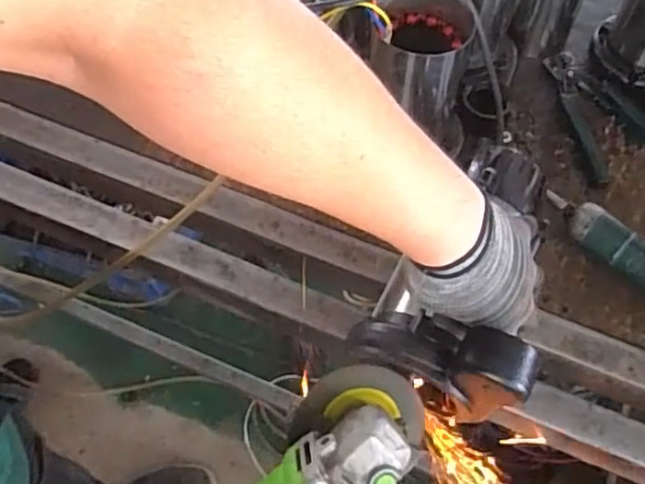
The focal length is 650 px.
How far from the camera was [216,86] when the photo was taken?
26.1cm

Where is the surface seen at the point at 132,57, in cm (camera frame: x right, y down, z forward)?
(-7.2, -7.0, 24.9)

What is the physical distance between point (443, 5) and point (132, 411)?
1.07m

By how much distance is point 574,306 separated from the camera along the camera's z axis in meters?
0.61

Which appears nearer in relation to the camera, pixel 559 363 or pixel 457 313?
pixel 457 313

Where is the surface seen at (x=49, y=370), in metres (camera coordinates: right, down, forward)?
(-0.556, 0.260, 1.391)

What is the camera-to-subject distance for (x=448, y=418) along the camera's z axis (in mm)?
537

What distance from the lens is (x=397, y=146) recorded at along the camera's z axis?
13.16 inches

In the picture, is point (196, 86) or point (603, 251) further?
point (603, 251)

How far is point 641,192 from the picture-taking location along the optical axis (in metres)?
0.67

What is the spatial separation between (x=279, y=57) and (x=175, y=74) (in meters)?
0.04

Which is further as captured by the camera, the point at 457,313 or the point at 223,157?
the point at 457,313

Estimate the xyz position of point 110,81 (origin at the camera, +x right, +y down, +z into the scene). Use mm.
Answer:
(-85, -65, 268)

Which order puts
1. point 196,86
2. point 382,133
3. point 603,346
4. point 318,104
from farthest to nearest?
point 603,346 > point 382,133 > point 318,104 > point 196,86

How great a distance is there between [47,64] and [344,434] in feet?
1.05

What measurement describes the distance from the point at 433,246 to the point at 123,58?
0.693 ft

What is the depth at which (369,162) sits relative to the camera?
1.072 feet

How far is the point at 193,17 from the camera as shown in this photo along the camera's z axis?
24.4 centimetres

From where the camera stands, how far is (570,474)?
1.18 metres

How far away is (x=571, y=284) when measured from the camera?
0.62m

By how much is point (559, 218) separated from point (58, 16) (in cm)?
54.2

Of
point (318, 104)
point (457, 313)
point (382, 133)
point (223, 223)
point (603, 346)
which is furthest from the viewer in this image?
point (223, 223)

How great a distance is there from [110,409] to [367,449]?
1.03 meters
